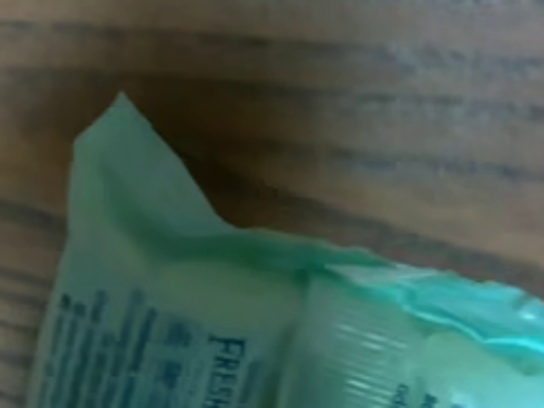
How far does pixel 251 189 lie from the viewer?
10.6 cm

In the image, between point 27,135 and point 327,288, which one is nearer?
point 327,288

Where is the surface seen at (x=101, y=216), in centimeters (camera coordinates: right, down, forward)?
(-1.8, 0.1, 7.7)

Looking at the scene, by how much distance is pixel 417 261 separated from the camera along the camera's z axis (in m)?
0.108

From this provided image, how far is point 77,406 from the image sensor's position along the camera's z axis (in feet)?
0.260

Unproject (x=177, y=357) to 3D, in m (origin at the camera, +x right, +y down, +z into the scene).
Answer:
(-0.010, 0.017, 0.078)

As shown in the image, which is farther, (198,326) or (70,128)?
(70,128)

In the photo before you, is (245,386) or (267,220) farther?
(267,220)

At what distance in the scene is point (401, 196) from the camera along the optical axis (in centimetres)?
10.7

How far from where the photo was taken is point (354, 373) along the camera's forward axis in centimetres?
7.9

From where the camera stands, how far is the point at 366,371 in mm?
79

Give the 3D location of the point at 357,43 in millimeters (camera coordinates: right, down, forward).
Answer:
(11, -21, 105)

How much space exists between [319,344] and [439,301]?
15 millimetres

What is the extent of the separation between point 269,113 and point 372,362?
0.133 feet

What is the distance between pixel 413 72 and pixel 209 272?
0.146ft

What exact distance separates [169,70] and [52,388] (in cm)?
4.8

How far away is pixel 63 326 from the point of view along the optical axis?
3.07 inches

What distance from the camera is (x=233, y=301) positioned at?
7.8 cm

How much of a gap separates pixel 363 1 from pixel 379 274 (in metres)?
0.041

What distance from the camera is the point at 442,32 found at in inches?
4.14

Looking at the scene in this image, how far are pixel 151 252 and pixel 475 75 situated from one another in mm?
53
